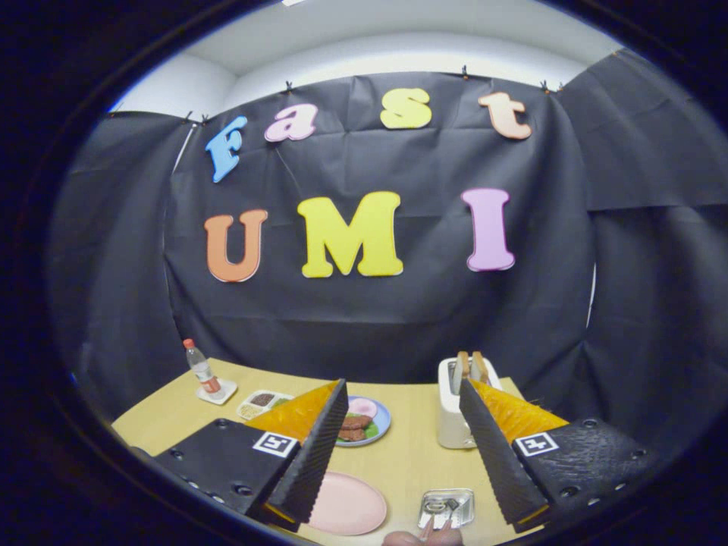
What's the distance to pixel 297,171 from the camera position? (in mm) About 797 millimetres
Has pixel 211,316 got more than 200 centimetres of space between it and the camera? No
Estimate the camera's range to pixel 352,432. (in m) About 0.415 metres
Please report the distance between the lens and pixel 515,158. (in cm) About 64.4 centimetres
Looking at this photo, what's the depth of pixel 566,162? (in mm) About 570 millimetres
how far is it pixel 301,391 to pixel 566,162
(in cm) About 127.1 centimetres
